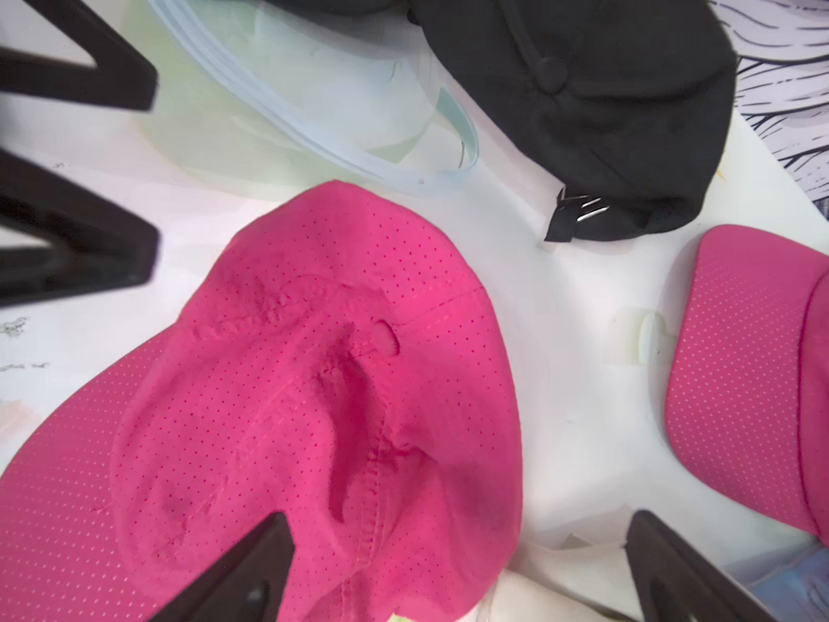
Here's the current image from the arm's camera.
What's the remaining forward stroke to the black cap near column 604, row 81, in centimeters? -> 14.3
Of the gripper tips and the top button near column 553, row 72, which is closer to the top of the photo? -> the top button near column 553, row 72
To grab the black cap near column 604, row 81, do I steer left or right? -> right
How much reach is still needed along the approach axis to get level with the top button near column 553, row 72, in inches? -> 5.7
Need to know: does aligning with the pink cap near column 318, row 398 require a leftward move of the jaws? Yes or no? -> yes
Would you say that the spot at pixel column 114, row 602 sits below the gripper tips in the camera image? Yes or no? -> yes
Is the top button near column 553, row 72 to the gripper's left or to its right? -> right
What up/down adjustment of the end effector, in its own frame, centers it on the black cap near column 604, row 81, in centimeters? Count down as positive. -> -11.2
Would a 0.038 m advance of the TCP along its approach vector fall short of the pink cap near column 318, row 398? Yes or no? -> yes
